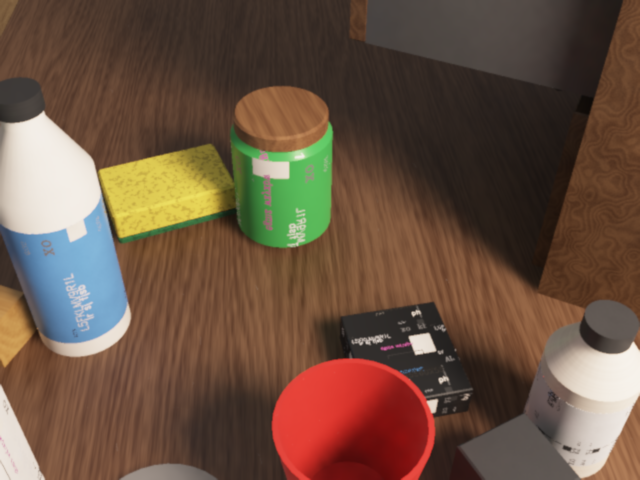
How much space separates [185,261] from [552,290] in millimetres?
301

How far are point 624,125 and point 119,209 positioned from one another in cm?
39.6

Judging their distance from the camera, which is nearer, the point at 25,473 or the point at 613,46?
the point at 25,473

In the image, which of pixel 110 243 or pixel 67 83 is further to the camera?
pixel 67 83

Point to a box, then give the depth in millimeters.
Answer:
(411, 352), 529 millimeters

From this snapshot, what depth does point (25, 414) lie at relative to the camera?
1.708 ft

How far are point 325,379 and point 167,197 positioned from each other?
267 mm

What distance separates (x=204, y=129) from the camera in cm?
77.5

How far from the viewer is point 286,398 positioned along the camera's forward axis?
1.396 feet

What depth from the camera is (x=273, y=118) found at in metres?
0.584

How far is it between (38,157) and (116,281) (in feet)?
0.403

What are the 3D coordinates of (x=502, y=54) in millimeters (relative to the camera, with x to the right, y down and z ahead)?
(125, -127, 515)

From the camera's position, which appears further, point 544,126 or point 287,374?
point 544,126

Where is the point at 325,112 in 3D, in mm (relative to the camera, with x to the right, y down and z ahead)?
(4, -100, 591)

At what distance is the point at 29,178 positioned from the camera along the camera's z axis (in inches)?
17.95

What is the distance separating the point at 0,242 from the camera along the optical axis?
648 mm

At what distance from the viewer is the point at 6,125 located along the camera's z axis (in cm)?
44.6

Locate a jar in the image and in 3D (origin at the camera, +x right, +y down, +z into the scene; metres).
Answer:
(282,165), at (-0.029, -0.057, 0.579)

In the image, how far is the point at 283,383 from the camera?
54.1 cm
